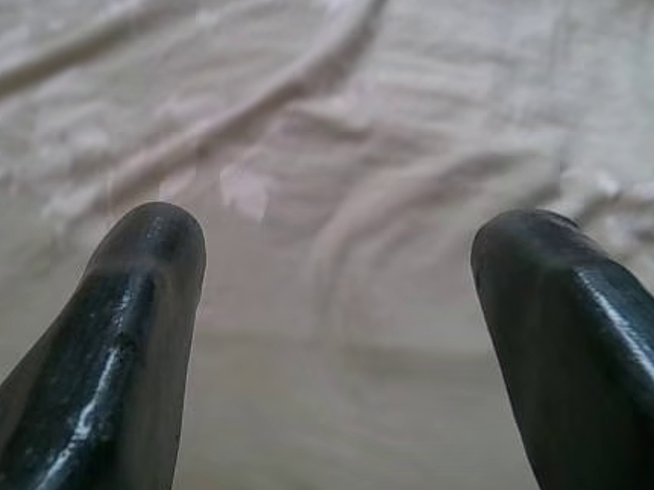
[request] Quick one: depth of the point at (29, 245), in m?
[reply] 0.324 m.
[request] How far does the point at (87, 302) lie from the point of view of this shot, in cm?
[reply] 6.8 cm.
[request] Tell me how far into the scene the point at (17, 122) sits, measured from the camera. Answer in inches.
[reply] 14.0 in.
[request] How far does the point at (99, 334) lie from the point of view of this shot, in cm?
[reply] 6.3 cm.
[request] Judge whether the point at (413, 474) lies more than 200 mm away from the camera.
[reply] Yes.
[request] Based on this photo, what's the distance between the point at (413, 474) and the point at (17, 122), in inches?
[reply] 11.7 in.
